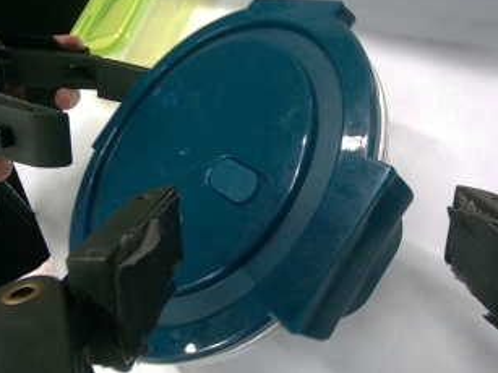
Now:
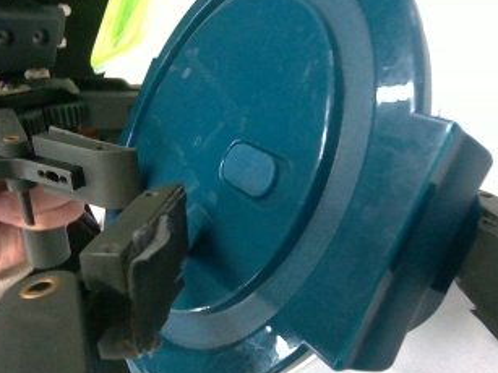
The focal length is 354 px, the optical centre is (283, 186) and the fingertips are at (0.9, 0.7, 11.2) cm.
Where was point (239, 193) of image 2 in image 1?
[223, 198]
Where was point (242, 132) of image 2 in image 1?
[230, 150]
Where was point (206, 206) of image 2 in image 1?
[191, 206]
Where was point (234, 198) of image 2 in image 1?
[218, 202]
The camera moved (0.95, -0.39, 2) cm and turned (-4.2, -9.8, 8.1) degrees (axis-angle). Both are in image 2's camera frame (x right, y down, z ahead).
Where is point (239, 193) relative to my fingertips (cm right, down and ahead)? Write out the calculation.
In image 1: (223, 198)
Lens distortion: small
Without the rotation = (223, 198) rotated by (4.2, 9.8, -8.1) degrees = (284, 176)
Disparity in x = 284 − 239 = 45 px
Pixels from centre = 284 − 283 = 1 px
Depth = (focal length × move right − pixels from centre × move ahead) ÷ disparity = (354 × 0.95 − 1 × 2) ÷ 45 = (336.3 − 2) ÷ 45 = 334.3 ÷ 45 = 7.4 cm
Right of the camera = (x − centre x) × depth ÷ focal length = (239 − 283) × 7.4 ÷ 354 = -0.9 cm
Down from the camera = (y − centre y) × depth ÷ focal length = (193 − 186) × 7.4 ÷ 354 = 0.1 cm
Offset = (right, down, depth) − fingertips = (-0.9, 0.1, 7.4) − (0.9, 0.7, 11.2) = (-1.8, -0.6, -3.8) cm
Is that point where the fingertips would close? maybe
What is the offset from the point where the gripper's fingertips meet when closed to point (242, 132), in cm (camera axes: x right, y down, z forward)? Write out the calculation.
In image 1: (230, 150)
Lens distortion: small
Without the rotation = (230, 150) rotated by (4.2, 9.8, -8.1) degrees = (284, 128)
Disparity in x = 284 − 242 = 42 px
Pixels from centre = 284 − 283 = 1 px
Depth = (focal length × move right − pixels from centre × move ahead) ÷ disparity = (354 × 0.95 − 1 × 2) ÷ 42 = (336.3 − 2) ÷ 42 = 334.3 ÷ 42 = 8.0 cm
Right of the camera = (x − centre x) × depth ÷ focal length = (242 − 283) × 8.0 ÷ 354 = -0.9 cm
Down from the camera = (y − centre y) × depth ÷ focal length = (132 − 186) × 8.0 ÷ 354 = -1.2 cm
Offset = (right, down, depth) − fingertips = (-0.9, -1.2, 8.0) − (0.9, 0.7, 11.2) = (-1.8, -1.9, -3.2) cm
Is that point where the fingertips would close? no
